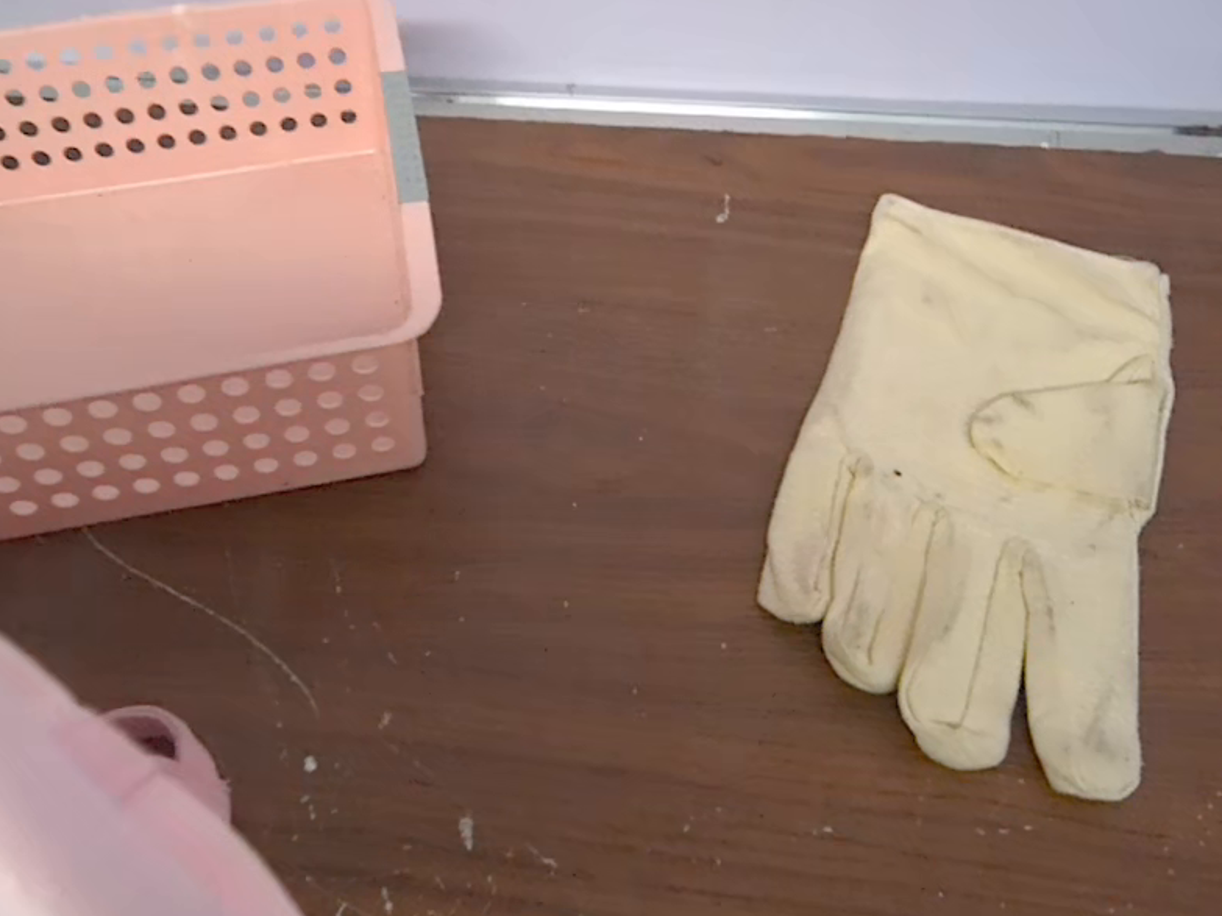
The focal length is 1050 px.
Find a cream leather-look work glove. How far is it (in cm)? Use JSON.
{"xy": [987, 486], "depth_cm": 42.3}
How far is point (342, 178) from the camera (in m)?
0.544
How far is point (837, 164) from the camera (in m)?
0.565
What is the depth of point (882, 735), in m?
0.368
